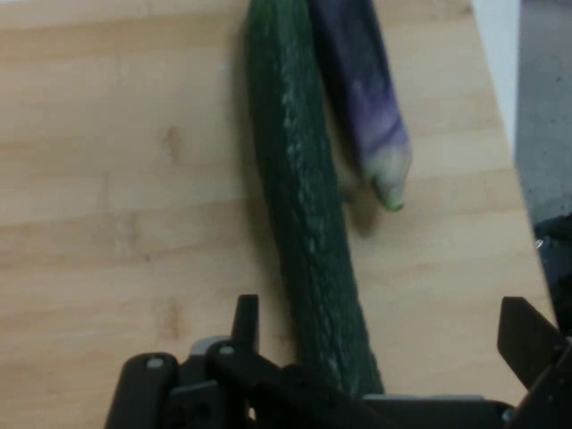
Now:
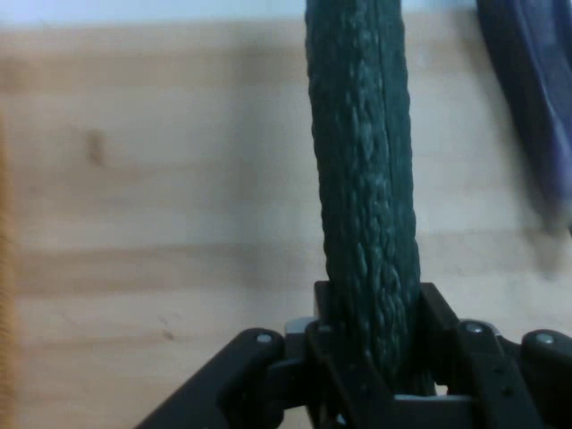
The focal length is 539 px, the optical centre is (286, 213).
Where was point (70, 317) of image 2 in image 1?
out of view
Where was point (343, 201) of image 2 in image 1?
moved
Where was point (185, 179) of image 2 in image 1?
out of view
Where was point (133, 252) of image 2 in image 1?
out of view
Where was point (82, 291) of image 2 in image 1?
out of view
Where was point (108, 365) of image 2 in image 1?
out of view
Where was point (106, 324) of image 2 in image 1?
out of view
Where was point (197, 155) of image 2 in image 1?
out of view
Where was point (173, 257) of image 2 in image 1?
out of view
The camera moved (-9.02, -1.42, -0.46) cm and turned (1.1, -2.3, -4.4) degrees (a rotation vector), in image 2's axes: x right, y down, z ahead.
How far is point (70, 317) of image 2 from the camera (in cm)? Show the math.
In image 1: out of view, so can't triangulate
Estimated depth ≈ 29.1 cm
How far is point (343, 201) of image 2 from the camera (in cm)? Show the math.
In image 1: it moved, so can't triangulate
Estimated depth ≈ 15.9 cm
